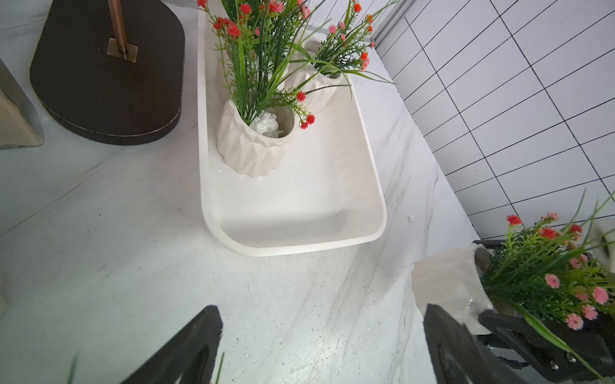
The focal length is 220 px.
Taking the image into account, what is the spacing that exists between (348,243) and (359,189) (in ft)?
0.384

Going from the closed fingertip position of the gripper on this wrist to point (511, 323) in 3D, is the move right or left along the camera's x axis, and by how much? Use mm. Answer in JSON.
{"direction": "right", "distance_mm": 186}

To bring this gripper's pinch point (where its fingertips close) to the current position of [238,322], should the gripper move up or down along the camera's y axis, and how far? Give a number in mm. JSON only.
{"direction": "down", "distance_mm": 84}

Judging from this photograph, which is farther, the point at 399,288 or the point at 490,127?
the point at 490,127

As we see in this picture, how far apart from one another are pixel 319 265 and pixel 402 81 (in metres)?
0.656

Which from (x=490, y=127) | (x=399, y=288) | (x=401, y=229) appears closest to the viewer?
(x=399, y=288)

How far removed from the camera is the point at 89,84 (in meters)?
0.224

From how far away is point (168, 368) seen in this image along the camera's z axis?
0.062 m

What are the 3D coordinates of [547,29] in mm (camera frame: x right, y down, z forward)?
(498, -331, 463)

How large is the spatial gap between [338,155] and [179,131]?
24.9 centimetres

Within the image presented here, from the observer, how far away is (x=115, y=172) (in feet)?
0.733

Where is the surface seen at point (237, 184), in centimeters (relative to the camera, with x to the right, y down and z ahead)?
(-10.5, -1.0, 28.8)

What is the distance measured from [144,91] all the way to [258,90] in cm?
13.9

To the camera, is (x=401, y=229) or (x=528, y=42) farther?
(x=528, y=42)

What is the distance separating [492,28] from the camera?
0.526 metres

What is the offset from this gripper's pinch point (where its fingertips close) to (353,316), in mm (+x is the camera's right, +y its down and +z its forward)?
(54, 121, 223)

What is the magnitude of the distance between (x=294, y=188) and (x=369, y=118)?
0.297 m

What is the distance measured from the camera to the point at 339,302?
1.027ft

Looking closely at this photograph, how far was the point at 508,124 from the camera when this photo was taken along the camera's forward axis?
549 mm

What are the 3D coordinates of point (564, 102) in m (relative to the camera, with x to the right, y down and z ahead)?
(0.544, -0.187, 0.472)

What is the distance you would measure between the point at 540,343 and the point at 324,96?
392 millimetres

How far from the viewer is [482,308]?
0.724 ft

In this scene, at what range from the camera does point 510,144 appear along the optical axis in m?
0.557

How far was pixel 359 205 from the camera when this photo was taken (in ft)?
1.174

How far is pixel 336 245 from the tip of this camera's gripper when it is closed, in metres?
0.162

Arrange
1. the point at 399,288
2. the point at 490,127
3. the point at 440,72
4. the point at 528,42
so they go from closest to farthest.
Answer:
1. the point at 399,288
2. the point at 528,42
3. the point at 490,127
4. the point at 440,72

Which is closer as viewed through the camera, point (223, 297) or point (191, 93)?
point (223, 297)
